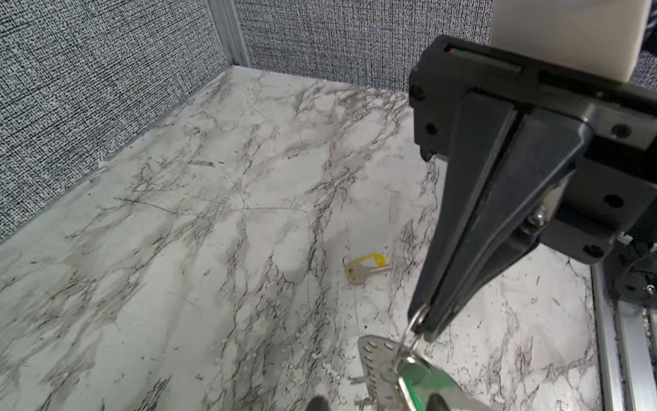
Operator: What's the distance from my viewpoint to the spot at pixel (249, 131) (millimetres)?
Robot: 626 millimetres.
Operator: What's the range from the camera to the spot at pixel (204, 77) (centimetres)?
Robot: 78.2 centimetres.
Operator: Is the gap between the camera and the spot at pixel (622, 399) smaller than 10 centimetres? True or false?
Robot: False.
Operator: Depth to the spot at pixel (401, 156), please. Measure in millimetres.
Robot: 535 millimetres.
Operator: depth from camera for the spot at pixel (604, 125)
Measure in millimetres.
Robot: 116 millimetres.
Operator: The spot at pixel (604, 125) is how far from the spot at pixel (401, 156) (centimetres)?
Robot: 42.2 centimetres.
